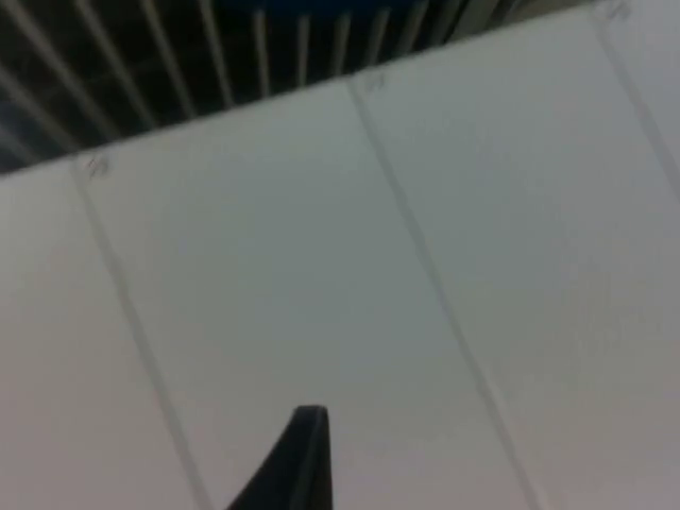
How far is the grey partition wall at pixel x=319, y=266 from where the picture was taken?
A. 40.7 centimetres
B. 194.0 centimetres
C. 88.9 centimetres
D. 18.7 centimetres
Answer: C. 88.9 centimetres
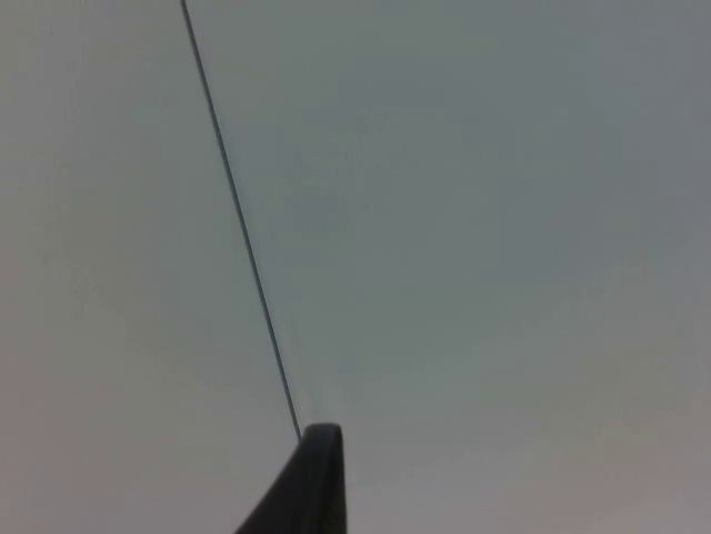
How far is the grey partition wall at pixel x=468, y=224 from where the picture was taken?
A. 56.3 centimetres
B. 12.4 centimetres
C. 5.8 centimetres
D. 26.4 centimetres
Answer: A. 56.3 centimetres
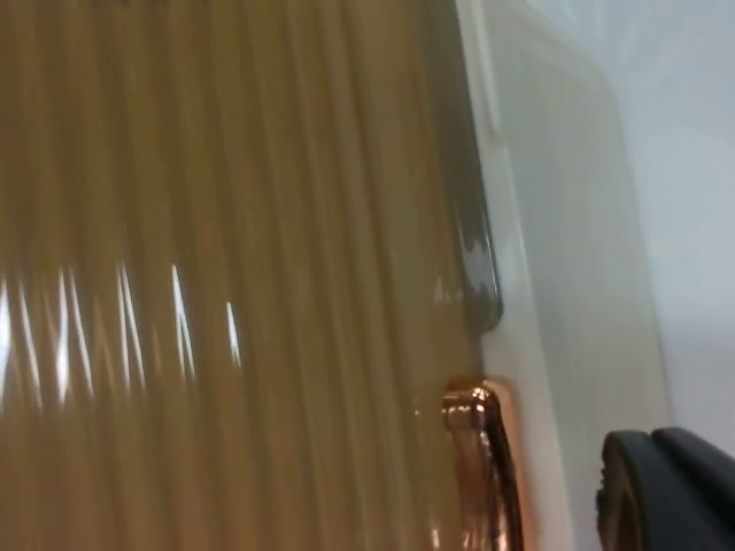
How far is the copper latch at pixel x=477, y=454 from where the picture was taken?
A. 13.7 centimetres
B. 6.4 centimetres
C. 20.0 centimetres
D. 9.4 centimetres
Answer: C. 20.0 centimetres
